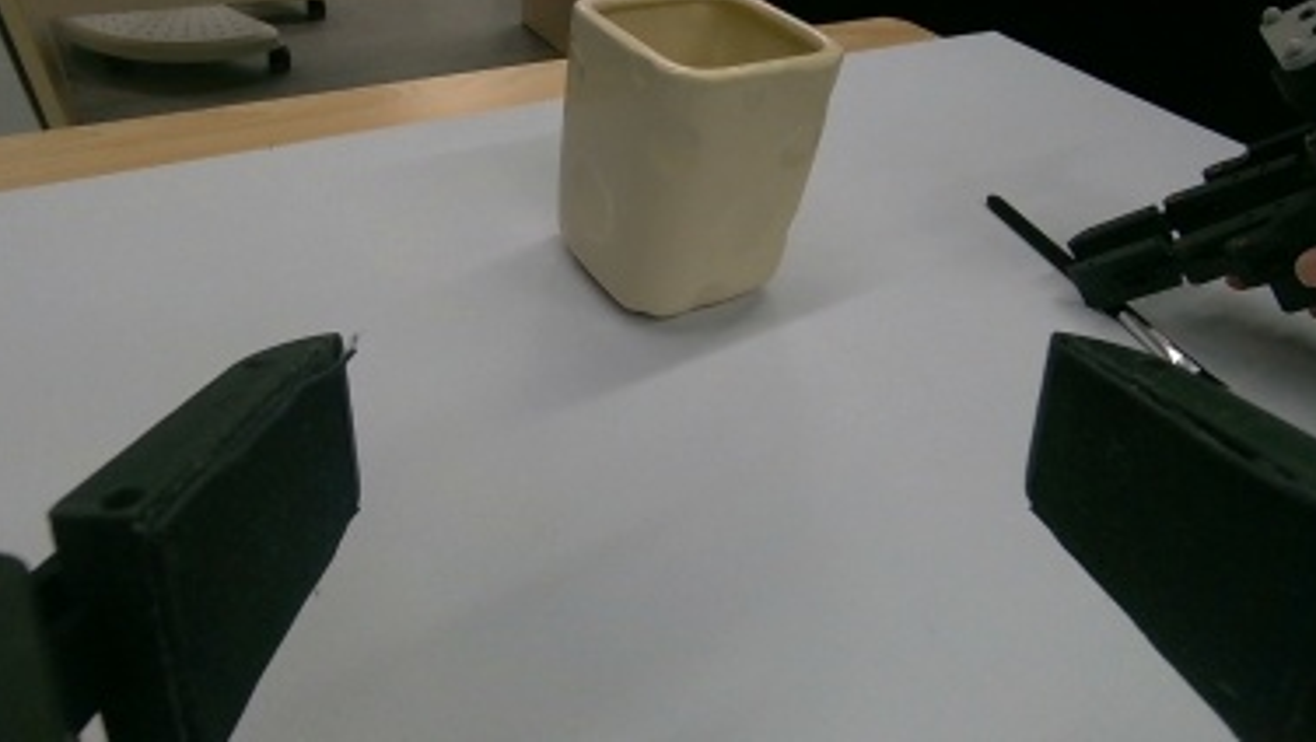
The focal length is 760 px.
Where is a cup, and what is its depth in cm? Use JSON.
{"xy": [656, 208], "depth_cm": 26.9}
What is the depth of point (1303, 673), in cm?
5.9
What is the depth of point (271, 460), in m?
0.073
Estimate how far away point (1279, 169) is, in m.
0.320
